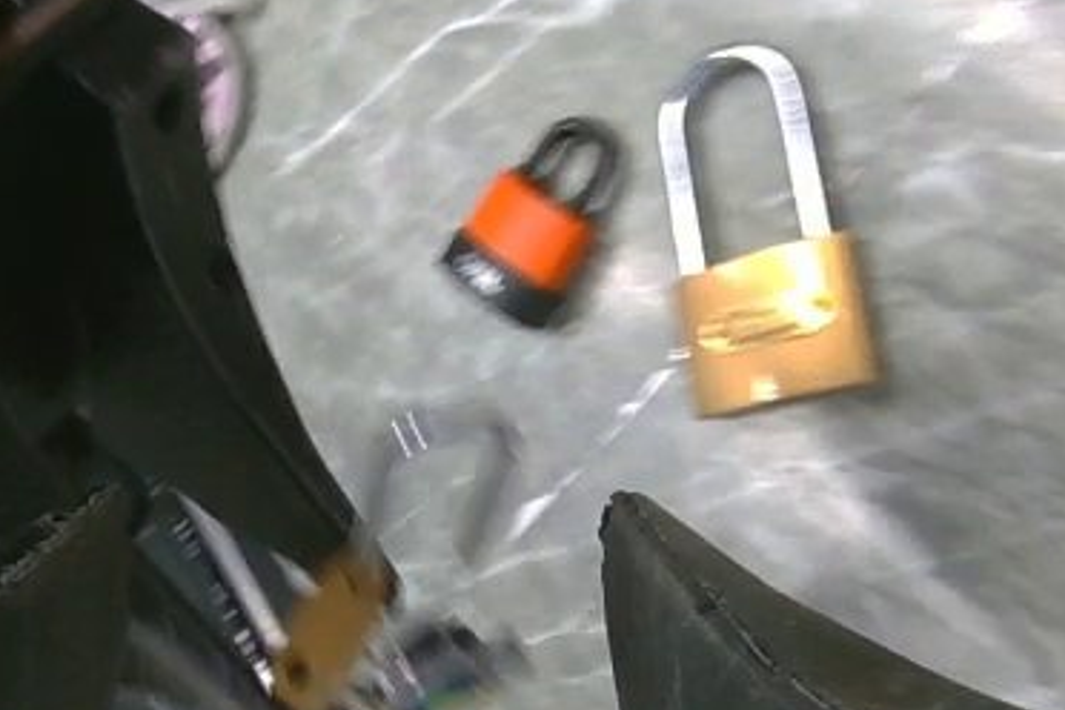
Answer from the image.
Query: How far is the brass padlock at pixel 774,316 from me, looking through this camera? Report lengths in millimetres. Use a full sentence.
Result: The depth of the brass padlock at pixel 774,316 is 332 millimetres.
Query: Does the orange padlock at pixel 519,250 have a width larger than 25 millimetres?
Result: yes
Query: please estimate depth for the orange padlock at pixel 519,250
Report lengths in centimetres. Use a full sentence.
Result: The orange padlock at pixel 519,250 appears at a camera distance of 38.8 centimetres.
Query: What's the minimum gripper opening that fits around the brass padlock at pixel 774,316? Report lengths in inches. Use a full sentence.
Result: The width across the brass padlock at pixel 774,316 works out to 1.9 inches.
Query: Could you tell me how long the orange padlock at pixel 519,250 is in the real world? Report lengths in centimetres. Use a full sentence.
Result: Physically, the orange padlock at pixel 519,250 is about 7.2 centimetres in length.
